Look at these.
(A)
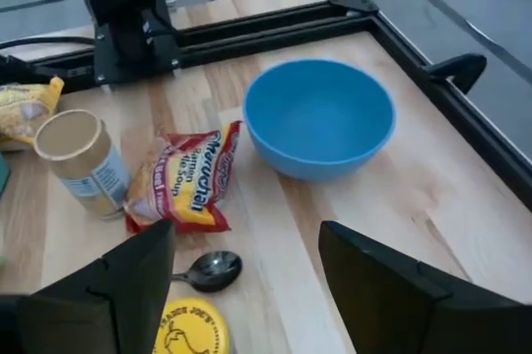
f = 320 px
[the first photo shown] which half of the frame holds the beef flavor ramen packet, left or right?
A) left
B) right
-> A) left
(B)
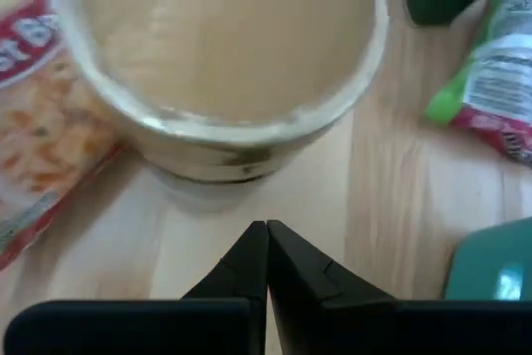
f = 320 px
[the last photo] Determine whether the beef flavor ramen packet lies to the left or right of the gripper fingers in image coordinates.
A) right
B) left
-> B) left
